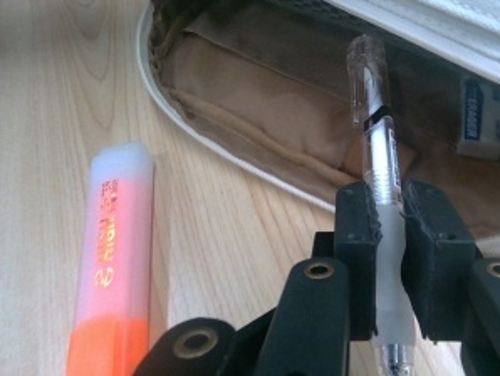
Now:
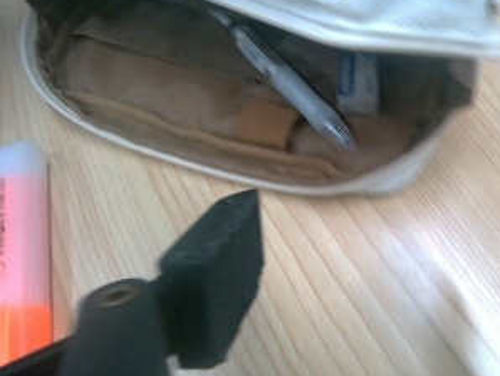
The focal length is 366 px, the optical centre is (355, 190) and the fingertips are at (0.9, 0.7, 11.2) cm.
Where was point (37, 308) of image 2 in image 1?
[138, 322]
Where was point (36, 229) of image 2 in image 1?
[141, 236]
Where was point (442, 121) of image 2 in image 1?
out of view
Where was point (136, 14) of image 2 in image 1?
[247, 16]
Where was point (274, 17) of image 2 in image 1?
[443, 47]
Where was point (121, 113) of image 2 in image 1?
[224, 121]
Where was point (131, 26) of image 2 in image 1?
[241, 28]
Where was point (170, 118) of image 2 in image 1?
[272, 133]
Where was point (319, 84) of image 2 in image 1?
[437, 120]
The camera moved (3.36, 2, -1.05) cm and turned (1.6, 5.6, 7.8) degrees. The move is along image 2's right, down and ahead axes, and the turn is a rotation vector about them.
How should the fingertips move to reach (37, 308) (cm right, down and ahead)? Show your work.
Match in image 1: (138, 322)
Lens distortion: small
Without the rotation = (138, 322) rotated by (-1.6, -5.6, -7.8) degrees = (106, 376)
Shift in x = 106 - 37 = 69 px
Pixels from centre = 106 - 355 = -249 px
Depth = (focal length * move right - pixels from centre * move ahead) / shift = (366 * 3.36 - (-249) * (-1.05)) / 69 = (1229.76 - 261.45) / 69 = 968.31 / 69 = 14.0 cm
Right of the camera ≈ -12.3 cm
Down from the camera ≈ 4.6 cm
Offset = (right, down, depth) - fingertips = (-12.3, 4.6, 14.0) - (0.9, 0.7, 11.2) = (-13.2, 3.9, 2.8) cm
Between the fingers? no
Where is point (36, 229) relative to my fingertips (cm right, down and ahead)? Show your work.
Match in image 1: (141, 236)
Lens distortion: small
Without the rotation = (141, 236) rotated by (-1.6, -5.6, -7.8) degrees = (99, 283)
Shift in x = 99 - 36 = 63 px
Pixels from centre = 99 - 355 = -256 px
Depth = (focal length * move right - pixels from centre * move ahead) / shift = (366 * 3.36 - (-256) * (-1.05)) / 63 = (1229.76 - 268.8) / 63 = 960.96 / 63 = 15.3 cm
Right of the camera ≈ -13.5 cm
Down from the camera ≈ 1.6 cm
Offset = (right, down, depth) - fingertips = (-13.5, 1.6, 15.3) - (0.9, 0.7, 11.2) = (-14.4, 0.9, 4.1) cm
Between the fingers? no
